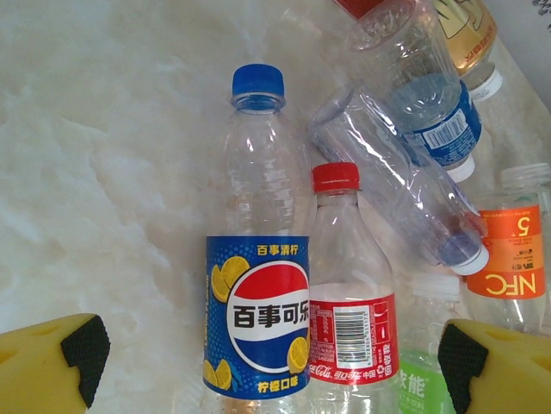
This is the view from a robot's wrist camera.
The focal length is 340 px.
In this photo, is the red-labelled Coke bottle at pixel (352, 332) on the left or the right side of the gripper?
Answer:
right
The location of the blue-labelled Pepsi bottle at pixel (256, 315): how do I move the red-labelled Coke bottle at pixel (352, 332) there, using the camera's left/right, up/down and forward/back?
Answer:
left: 2.0 inches; up: 0.7 inches; back: 0.9 inches
